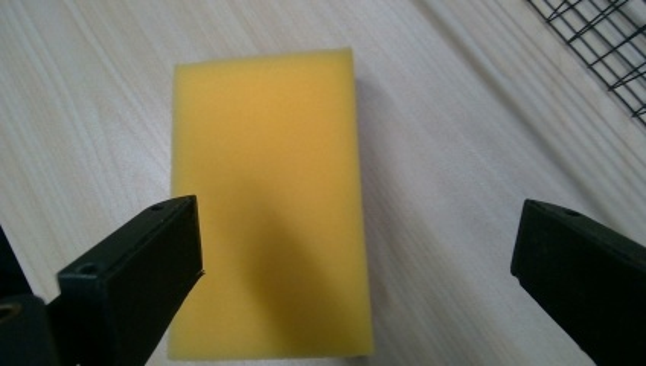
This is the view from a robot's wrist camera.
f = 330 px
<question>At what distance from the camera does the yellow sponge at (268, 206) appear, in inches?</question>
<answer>4.6</answer>
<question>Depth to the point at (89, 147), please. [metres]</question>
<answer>0.161</answer>
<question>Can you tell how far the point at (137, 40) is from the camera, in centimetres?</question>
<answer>16.5</answer>
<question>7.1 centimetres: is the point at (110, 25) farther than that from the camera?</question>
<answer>yep</answer>
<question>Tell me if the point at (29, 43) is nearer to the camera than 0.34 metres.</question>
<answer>yep</answer>
